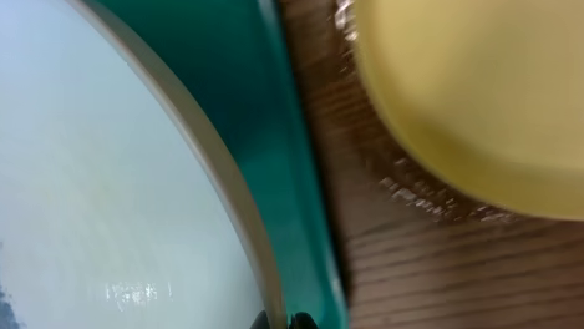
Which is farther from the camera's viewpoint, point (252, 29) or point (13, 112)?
point (252, 29)

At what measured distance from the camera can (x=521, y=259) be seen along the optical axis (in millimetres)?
196

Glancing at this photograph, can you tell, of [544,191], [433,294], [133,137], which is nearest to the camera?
[133,137]

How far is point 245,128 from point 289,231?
60mm

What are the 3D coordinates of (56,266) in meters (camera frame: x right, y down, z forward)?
(-0.076, 0.033, 0.126)

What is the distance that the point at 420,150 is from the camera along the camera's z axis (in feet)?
0.587

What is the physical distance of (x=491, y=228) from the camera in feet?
0.642

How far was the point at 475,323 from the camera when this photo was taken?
8.33 inches

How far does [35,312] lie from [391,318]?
174mm

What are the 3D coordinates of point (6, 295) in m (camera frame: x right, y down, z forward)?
(-0.101, 0.046, 0.137)

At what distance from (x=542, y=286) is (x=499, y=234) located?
3.4 cm

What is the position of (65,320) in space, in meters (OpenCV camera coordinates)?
(-0.076, 0.053, 0.131)

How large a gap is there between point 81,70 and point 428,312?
0.200m

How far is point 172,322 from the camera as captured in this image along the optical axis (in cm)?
11.7

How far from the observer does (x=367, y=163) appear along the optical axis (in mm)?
199

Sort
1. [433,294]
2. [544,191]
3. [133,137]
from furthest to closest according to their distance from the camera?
[433,294] > [544,191] > [133,137]

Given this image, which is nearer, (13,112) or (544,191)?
(13,112)

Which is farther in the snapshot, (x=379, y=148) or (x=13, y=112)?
(x=379, y=148)

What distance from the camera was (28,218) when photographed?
0.124 metres

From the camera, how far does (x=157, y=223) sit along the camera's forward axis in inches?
4.35

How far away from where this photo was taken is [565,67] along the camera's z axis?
16.3 cm

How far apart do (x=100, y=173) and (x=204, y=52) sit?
0.107 meters

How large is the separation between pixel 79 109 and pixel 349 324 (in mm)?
185
